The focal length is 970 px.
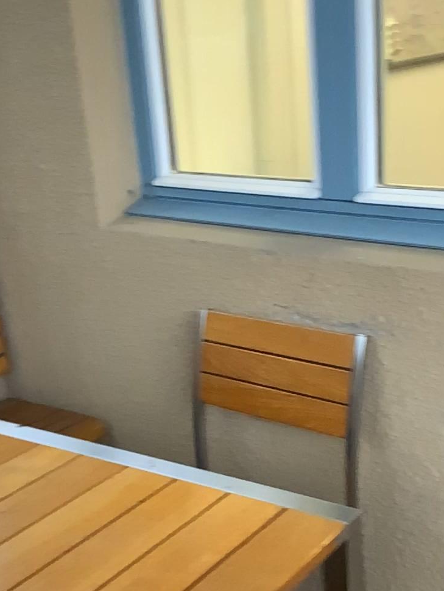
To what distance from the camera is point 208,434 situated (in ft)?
7.68

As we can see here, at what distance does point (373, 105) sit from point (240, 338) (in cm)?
57

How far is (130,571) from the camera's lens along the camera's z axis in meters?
1.38

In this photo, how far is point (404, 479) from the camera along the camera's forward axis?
2015 millimetres

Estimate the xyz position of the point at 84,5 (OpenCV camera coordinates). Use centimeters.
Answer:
(-32, -68, 235)

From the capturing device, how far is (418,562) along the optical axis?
206 cm

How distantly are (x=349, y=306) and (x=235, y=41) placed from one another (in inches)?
47.4

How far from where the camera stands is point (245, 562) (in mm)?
1376

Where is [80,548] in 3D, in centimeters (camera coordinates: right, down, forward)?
(-22, 38, 145)

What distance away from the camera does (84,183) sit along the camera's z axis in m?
2.47

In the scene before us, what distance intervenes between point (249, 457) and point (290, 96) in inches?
53.7

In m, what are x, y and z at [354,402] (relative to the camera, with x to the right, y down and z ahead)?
(0.28, 0.23, 2.05)

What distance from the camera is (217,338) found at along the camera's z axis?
217 cm

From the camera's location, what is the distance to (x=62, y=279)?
264cm

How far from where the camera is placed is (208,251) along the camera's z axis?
88.9 inches
